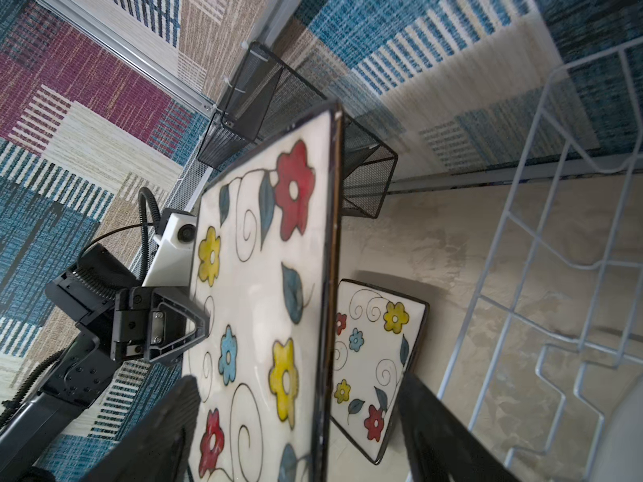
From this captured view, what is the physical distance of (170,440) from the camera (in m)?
0.075

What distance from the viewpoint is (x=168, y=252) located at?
0.277 meters

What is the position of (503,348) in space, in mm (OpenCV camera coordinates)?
(216, 120, 346)

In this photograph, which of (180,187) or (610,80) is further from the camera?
(180,187)

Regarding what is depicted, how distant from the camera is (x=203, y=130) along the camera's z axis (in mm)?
726

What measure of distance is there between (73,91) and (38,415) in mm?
631

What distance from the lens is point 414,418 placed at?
8.7 centimetres

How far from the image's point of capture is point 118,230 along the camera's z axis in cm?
61.9

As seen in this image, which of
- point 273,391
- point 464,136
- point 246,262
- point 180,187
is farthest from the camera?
point 180,187

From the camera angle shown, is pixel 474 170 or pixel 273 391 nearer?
pixel 273 391

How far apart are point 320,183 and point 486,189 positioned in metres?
0.422

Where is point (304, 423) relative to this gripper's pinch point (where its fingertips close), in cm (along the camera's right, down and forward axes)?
(-0.1, 2.6, 2.6)

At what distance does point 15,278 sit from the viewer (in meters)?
0.546

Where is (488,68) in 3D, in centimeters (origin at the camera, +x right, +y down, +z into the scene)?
(19.6, -19.1, 33.9)

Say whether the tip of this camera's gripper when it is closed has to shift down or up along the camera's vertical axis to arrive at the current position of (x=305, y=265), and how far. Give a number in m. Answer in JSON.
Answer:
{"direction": "up", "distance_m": 0.039}

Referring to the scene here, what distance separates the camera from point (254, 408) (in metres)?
0.157

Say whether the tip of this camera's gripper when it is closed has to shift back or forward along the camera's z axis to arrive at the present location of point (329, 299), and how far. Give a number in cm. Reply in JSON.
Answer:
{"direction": "forward", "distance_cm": 1.9}

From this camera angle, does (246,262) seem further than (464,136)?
No

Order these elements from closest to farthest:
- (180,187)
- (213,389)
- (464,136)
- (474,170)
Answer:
(213,389)
(464,136)
(474,170)
(180,187)

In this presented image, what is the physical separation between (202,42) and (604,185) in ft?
2.082

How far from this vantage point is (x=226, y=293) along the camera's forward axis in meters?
0.207

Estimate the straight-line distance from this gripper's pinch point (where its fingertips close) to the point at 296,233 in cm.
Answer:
6.6

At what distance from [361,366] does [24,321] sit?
0.748 metres

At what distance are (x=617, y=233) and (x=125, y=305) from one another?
513 millimetres

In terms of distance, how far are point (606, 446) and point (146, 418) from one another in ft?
1.217

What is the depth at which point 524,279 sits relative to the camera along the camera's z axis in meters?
0.360

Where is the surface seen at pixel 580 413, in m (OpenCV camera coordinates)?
(0.242, 0.152, 0.280)
